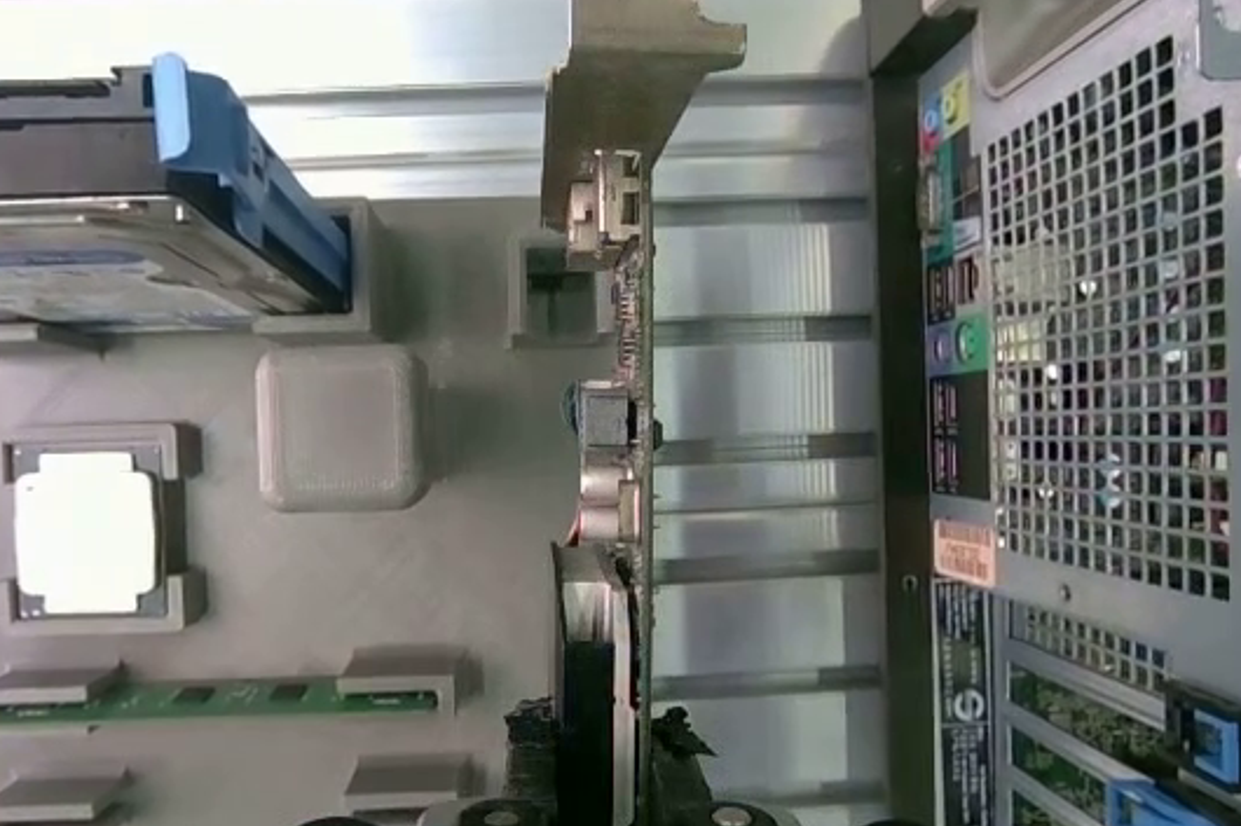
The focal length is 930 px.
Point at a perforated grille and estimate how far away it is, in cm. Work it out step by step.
Location: (1108, 186)
Opposite edges: (1104, 76), (1111, 575)
Apparent span = √((1111 − 1104)² + (575 − 76)²) = 499 px
Actual span ≈ 11.0 cm
Depth = focal length × actual span / apparent span = 930 × 11.0 / 499 = 20.5 cm
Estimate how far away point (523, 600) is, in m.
0.302
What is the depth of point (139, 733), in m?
0.298
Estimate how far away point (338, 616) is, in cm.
30.0
